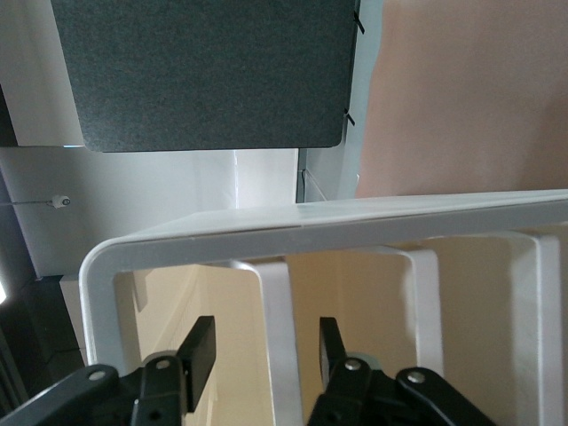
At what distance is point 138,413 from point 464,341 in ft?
0.675

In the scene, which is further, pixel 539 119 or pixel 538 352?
pixel 539 119

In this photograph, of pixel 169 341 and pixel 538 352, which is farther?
pixel 169 341

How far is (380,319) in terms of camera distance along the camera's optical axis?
0.678ft

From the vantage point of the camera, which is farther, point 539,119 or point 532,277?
point 539,119

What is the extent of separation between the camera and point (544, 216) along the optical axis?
15.5 centimetres

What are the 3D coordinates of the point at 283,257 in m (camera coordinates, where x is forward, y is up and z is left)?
(0.138, -0.016, 0.001)

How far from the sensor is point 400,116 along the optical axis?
0.477 m

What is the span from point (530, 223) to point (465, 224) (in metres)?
0.033

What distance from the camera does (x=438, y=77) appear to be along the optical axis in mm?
389

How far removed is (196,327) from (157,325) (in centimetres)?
5.6

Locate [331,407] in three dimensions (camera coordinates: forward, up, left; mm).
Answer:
(88, -49, -11)

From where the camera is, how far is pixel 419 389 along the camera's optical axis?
0.335ft

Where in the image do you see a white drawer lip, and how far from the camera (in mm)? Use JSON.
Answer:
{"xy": [276, 302], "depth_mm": 133}

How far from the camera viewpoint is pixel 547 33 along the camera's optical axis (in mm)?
259

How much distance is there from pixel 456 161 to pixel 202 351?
0.333 metres

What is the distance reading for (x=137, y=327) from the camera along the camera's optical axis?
146 millimetres

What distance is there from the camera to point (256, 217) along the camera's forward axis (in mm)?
191
